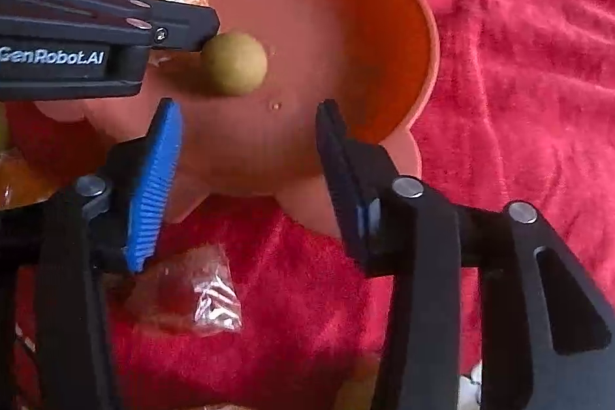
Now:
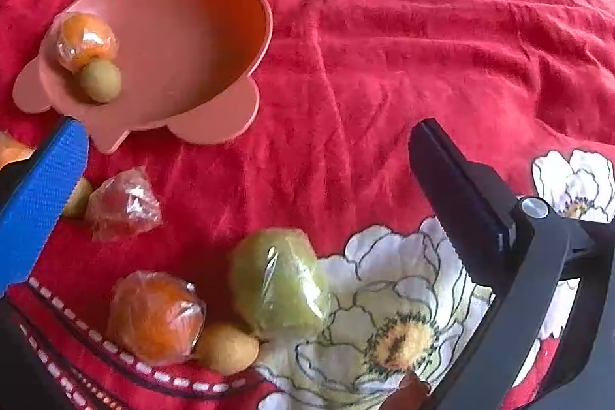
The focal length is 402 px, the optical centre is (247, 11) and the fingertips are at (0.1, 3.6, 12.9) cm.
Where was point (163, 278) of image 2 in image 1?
out of view
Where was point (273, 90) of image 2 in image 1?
[424, 137]
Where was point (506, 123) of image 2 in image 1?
out of view
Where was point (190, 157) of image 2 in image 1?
[293, 231]
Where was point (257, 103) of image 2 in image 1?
[418, 161]
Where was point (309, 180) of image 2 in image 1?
[460, 282]
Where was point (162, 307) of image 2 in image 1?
out of view
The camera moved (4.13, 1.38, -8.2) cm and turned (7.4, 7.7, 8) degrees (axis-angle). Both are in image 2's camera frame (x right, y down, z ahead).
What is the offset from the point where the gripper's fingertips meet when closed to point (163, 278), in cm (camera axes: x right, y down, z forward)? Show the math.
Same point in image 1: out of view, so can't triangulate
Depth by eye ~ 13.7 cm
Right of the camera ~ -3.5 cm
Down from the camera ~ 11.1 cm
Offset = (right, down, depth) - fingertips = (-3.5, 11.1, 13.7) - (0.1, 3.6, 12.9) = (-3.6, 7.5, 0.8) cm
If I closed now, would that point be between the fingertips? no
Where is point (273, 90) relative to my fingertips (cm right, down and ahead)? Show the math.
Same point in image 1: (424, 137)
Lens distortion: too large to triangulate
Depth by eye ~ 22.0 cm
Right of the camera = (x - centre x) * depth / focal length = (273 - 247) * 22.0 / 402 = 1.4 cm
Down from the camera = (y - centre y) * depth / focal length = (90 - 11) * 22.0 / 402 = 4.3 cm
Offset = (right, down, depth) - fingertips = (1.4, 4.3, 22.0) - (0.1, 3.6, 12.9) = (1.3, 0.7, 9.1) cm
If I closed now, would that point be between the fingertips? no
